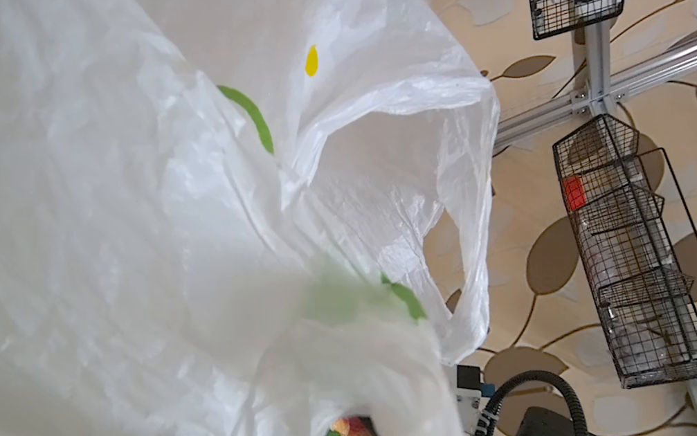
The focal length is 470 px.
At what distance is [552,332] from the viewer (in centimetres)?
84.0

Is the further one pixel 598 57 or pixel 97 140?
pixel 598 57

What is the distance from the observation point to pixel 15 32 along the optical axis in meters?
0.085

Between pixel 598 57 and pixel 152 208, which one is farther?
pixel 598 57

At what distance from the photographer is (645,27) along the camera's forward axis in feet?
2.833

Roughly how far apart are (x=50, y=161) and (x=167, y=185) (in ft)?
0.072

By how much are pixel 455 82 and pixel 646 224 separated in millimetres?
697

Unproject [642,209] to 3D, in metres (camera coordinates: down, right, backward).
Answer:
(-0.004, 0.447, -0.779)

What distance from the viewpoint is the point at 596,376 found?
2.569 feet

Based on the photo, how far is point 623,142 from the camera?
34.74 inches

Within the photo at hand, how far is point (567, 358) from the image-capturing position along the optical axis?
813 millimetres

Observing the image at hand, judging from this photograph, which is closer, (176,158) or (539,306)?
(176,158)

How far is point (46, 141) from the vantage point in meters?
0.085

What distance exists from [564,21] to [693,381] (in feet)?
1.693

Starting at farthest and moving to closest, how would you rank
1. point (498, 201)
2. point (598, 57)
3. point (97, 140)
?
point (498, 201)
point (598, 57)
point (97, 140)

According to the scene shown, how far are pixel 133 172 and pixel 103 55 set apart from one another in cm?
2.1

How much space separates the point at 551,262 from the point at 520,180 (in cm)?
17.1

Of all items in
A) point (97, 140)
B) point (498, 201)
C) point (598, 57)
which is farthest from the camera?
point (498, 201)

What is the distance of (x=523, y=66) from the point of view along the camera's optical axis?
2.909 feet

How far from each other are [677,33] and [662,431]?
0.607m

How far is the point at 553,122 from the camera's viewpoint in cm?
97.3

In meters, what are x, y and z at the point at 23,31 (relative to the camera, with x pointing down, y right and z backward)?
(-0.032, -0.061, -0.086)

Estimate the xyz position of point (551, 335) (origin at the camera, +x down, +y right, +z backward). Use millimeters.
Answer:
(200, 352, -838)
